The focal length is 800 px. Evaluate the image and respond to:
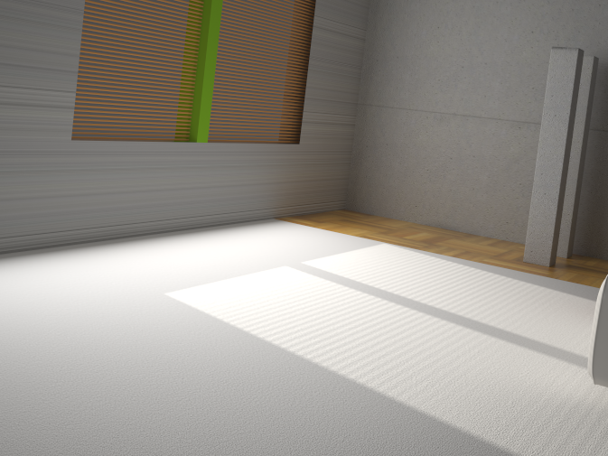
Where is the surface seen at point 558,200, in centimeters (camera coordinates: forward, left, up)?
(629, -195, 22)

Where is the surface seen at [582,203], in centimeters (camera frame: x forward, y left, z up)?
(712, -240, 22)

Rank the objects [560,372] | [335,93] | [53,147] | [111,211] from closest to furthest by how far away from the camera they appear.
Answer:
[560,372]
[53,147]
[111,211]
[335,93]

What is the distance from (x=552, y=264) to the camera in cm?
644

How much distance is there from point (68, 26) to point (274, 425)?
9.64 feet

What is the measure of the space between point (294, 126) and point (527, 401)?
4356 mm

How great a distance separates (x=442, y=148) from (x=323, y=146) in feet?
3.70

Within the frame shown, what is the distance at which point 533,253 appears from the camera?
6.41 m

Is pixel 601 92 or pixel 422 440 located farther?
pixel 601 92

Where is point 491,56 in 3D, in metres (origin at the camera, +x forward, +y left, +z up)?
(7.38, -1.72, 1.58)

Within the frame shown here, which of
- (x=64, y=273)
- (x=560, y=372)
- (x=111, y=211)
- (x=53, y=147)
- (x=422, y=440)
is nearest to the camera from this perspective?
(x=422, y=440)

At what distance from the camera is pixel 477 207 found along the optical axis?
7575 mm

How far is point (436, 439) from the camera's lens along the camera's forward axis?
9.16ft

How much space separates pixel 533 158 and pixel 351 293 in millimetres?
3319

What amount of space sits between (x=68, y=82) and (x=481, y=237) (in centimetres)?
422

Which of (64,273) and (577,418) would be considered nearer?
(577,418)

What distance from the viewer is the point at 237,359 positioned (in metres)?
3.29

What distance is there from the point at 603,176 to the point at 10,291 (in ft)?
16.9

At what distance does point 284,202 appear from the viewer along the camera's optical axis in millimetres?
7174

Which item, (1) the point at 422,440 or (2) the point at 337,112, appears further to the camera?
(2) the point at 337,112

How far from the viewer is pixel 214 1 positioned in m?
5.76

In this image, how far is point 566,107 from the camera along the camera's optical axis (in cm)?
618

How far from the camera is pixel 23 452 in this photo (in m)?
2.28
